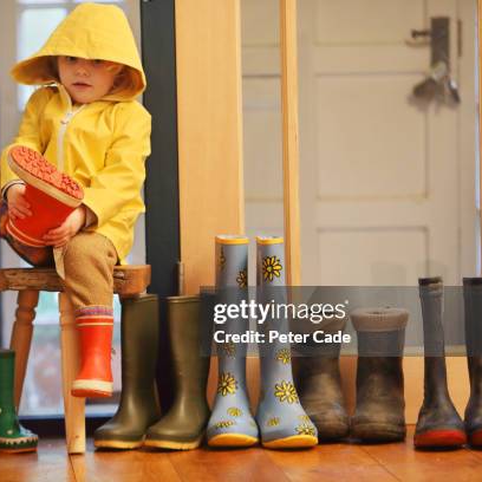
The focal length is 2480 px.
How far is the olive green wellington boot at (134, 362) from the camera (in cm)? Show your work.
Edges: (151, 293), (121, 449)
Actual size ≈ 27.7 cm
Apparent size = √((151 - 121)² + (449 - 293)²) = 159 px
Distance from the camera = focal length × actual size / apparent size = 2480 × 27.7 / 159 = 432.1 cm
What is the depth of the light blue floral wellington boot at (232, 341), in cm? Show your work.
Edges: (233, 236), (232, 447)
Actual size ≈ 36.9 cm
Apparent size = √((233 - 232)² + (447 - 236)²) = 211 px
Distance from the camera = focal length × actual size / apparent size = 2480 × 36.9 / 211 = 433.7 cm
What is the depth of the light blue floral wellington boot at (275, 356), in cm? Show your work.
Edges: (258, 237), (295, 448)
Actual size ≈ 37.3 cm
Apparent size = √((295 - 258)² + (448 - 237)²) = 214 px
Distance from the camera = focal length × actual size / apparent size = 2480 × 37.3 / 214 = 432.3 cm
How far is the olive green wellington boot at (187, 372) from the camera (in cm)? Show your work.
Edges: (197, 295), (173, 449)
Actual size ≈ 27.3 cm
Apparent size = √((197 - 173)² + (449 - 295)²) = 156 px
Distance from the camera = focal length × actual size / apparent size = 2480 × 27.3 / 156 = 434.0 cm
